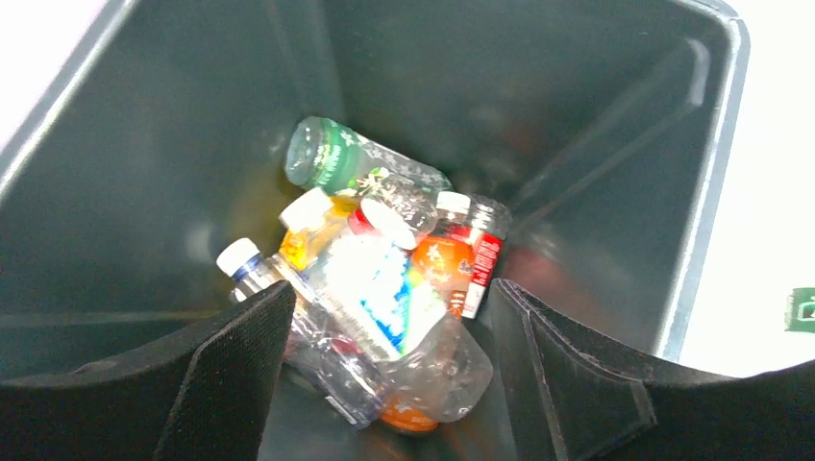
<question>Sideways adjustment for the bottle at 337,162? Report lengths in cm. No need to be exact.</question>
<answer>Left 5cm.</answer>
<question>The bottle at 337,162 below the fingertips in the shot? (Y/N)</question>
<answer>N.</answer>
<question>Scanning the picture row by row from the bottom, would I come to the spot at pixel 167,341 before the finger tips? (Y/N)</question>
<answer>Y.</answer>
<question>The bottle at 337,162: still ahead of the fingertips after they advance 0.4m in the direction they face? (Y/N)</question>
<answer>N.</answer>
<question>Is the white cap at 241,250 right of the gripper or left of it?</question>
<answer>Left.</answer>
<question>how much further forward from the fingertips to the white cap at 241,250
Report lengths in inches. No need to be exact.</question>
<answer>5in.</answer>
